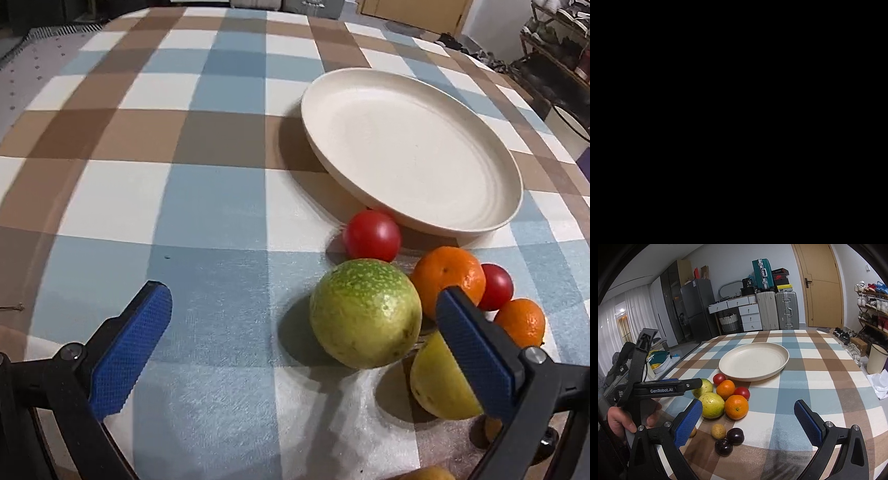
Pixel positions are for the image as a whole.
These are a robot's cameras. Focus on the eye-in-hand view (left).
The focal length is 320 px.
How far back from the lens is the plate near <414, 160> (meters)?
0.241 meters
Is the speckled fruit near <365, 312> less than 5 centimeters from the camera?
nope
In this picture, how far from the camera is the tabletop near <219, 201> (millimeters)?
190 millimeters
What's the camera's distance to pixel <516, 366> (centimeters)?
6.5 centimeters
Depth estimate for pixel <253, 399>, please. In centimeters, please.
13.2 centimeters
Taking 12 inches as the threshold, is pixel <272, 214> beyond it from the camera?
nope
